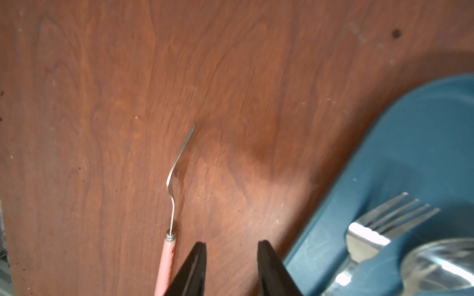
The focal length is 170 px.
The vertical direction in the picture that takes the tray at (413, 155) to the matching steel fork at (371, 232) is down.
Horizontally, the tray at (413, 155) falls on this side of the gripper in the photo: right
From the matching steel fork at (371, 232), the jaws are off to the left as seen in the photo.
